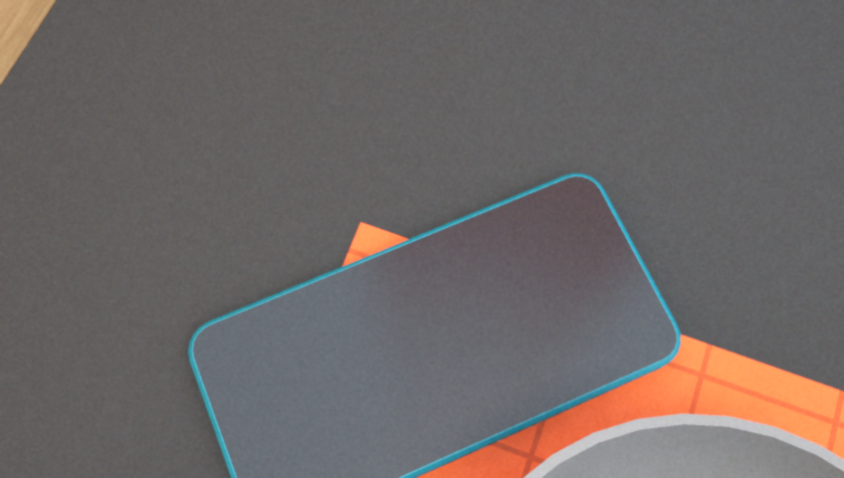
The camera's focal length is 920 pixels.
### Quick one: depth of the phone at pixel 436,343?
I'd estimate 317mm.

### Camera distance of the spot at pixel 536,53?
Maybe 364mm.

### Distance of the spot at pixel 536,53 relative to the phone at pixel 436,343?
Just about 126mm.

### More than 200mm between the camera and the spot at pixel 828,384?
yes

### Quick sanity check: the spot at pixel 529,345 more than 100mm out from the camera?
yes

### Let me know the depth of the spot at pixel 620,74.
361mm from the camera.

